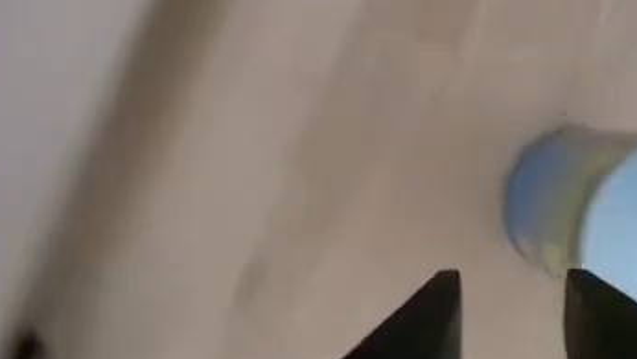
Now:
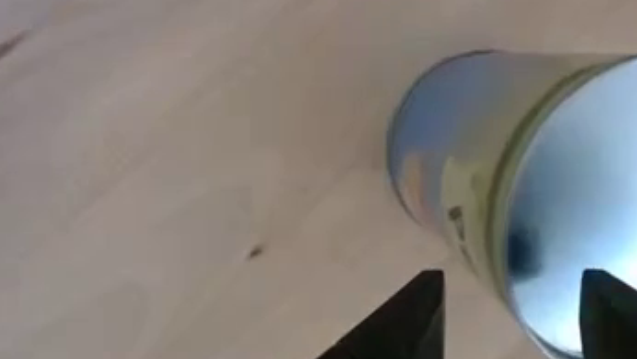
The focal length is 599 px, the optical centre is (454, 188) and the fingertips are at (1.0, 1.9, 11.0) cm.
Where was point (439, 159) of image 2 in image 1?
[539, 239]
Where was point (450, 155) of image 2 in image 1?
[542, 231]
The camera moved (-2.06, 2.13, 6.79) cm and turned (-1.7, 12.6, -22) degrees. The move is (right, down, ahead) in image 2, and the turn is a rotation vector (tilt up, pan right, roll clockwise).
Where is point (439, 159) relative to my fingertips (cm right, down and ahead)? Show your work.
Same point in image 1: (539, 239)
Lens distortion: small
Without the rotation = (539, 239) rotated by (1.7, -12.6, 22) degrees = (388, 224)
Shift in y = 224 - 159 = 65 px
Pixels from centre = 224 - 188 = 36 px
Depth = (focal length · move down - pixels from centre · move ahead) / shift = (599 · 2.13 - 36 · 6.79) / 65 = (1275.87 - 244.44) / 65 = 1031.43 / 65 = 15.9 cm
Right of the camera = (x - centre x) · depth / focal length = (439 - 454) · 15.9 / 599 = -0.4 cm
Down from the camera = (y - centre y) · depth / focal length = (159 - 188) · 15.9 / 599 = -0.8 cm
Offset = (right, down, depth) - fingertips = (-0.4, -0.8, 15.9) - (1.0, 1.9, 11.0) = (-1.4, -2.7, 4.9) cm
Is that point where the fingertips would close? no
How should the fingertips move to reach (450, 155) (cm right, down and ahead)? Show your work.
Same point in image 1: (542, 231)
Lens distortion: small
Without the rotation = (542, 231) rotated by (1.7, -12.6, 22) degrees = (394, 218)
Shift in y = 218 - 155 = 63 px
Pixels from centre = 218 - 188 = 30 px
Depth = (focal length · move down - pixels from centre · move ahead) / shift = (599 · 2.13 - 30 · 6.79) / 63 = (1275.87 - 203.7) / 63 = 1072.17 / 63 = 17.0 cm
Right of the camera = (x - centre x) · depth / focal length = (450 - 454) · 17.0 / 599 = -0.1 cm
Down from the camera = (y - centre y) · depth / focal length = (155 - 188) · 17.0 / 599 = -0.9 cm
Offset = (right, down, depth) - fingertips = (-0.1, -0.9, 17.0) - (1.0, 1.9, 11.0) = (-1.1, -2.8, 6.0) cm
Is that point where the fingertips would close? no
